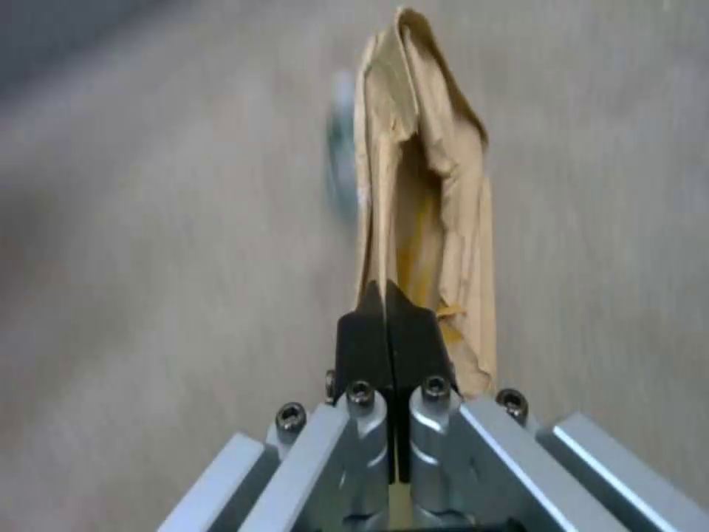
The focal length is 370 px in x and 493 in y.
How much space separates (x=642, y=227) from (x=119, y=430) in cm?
49.5

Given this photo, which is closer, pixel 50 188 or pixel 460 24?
pixel 50 188

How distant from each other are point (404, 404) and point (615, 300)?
0.31m

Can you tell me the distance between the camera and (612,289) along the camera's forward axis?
0.32 metres

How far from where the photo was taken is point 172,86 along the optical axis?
0.58 metres

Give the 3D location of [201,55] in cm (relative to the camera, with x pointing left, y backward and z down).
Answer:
(26.4, -62.6, -26.8)

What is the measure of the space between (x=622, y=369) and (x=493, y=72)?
352 millimetres

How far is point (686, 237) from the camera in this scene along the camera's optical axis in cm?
34.1

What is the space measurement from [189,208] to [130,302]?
0.10 meters

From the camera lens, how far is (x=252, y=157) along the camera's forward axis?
18.38 inches

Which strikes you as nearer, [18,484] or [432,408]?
[432,408]

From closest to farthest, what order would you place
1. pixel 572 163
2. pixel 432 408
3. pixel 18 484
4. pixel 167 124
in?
pixel 432 408 → pixel 18 484 → pixel 572 163 → pixel 167 124

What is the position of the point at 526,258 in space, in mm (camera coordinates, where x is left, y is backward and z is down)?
(-165, -347, -3)

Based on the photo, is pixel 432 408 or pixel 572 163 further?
pixel 572 163

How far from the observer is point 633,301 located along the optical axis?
313 mm

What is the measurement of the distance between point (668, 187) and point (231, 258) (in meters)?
0.46

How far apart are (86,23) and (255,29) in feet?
1.07

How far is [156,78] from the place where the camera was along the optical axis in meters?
0.60

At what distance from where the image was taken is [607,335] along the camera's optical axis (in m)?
0.30

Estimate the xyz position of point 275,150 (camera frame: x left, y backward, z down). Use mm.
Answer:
(101, -469, -108)

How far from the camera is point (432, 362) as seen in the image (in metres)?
0.10

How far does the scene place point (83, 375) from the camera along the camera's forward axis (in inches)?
12.85

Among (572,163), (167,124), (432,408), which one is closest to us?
(432,408)
